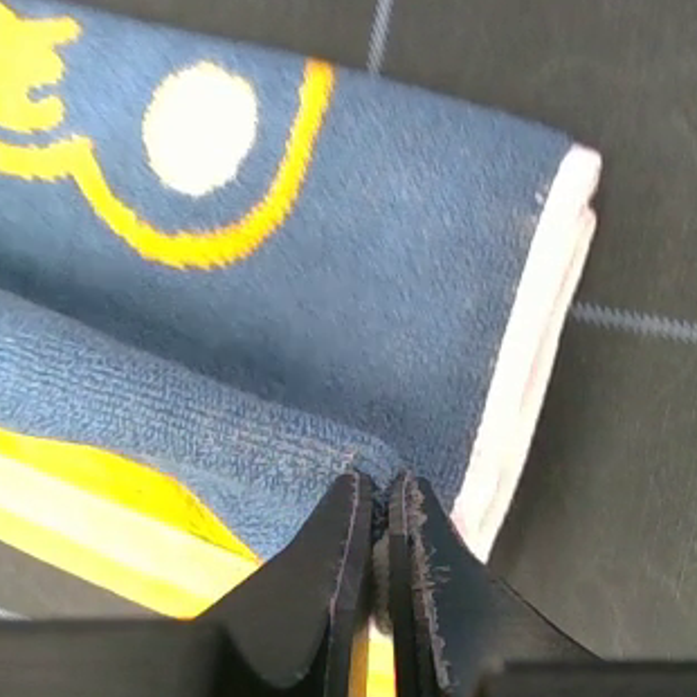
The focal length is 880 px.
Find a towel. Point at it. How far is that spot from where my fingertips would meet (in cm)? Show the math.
Where the fingertips would meet: pixel (380, 505), depth ≈ 14.9 cm
Towel: pixel (241, 270), depth ≈ 19.4 cm
Ahead = object depth - fingertip depth = 19.4 - 14.9 = 4.5 cm
Right of the fingertips ≈ -3.1 cm
Down from the fingertips ≈ -4.6 cm
Straight-line distance = sqrt(ahead^2 + right^2 + down^2) = sqrt(4.5^2 + (-3.1)^2 + (-4.6)^2) = 7.1 cm
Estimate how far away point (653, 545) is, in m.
0.19
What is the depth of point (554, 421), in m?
0.19
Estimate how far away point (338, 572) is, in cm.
10.1
